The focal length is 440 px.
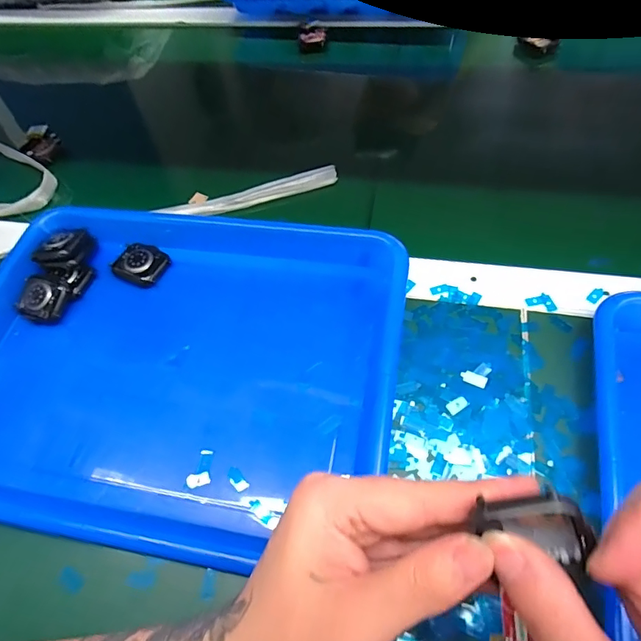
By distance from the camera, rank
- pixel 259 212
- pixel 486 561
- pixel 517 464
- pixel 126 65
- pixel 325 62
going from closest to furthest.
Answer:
pixel 486 561
pixel 517 464
pixel 259 212
pixel 325 62
pixel 126 65

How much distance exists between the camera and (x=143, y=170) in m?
1.862

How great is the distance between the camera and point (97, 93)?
153.8 centimetres

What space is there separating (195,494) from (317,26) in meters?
0.574

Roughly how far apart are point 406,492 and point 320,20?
0.609m

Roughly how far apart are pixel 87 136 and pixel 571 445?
1.779 meters

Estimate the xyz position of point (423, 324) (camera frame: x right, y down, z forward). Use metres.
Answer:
(0.079, 0.003, 0.340)

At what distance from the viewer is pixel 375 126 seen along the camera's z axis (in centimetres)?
95.5

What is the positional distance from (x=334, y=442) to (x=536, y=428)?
5.26 inches

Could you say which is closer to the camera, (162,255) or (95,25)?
(162,255)

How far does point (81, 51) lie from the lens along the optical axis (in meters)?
0.688

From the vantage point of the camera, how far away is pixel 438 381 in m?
0.315

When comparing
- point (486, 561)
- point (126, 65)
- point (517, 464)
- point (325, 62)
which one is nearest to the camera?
point (486, 561)

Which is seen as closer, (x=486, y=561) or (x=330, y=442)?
(x=486, y=561)

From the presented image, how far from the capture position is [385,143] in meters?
0.990

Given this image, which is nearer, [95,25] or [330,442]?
[330,442]

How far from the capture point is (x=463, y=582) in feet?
0.514

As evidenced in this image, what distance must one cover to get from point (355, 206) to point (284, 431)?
0.230 metres

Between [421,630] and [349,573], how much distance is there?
113 mm

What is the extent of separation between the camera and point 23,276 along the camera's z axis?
36.8 centimetres

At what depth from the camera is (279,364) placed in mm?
333

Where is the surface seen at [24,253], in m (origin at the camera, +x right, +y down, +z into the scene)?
(-0.249, -0.056, 0.372)

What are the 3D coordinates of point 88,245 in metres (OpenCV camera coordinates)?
(-0.201, -0.065, 0.383)
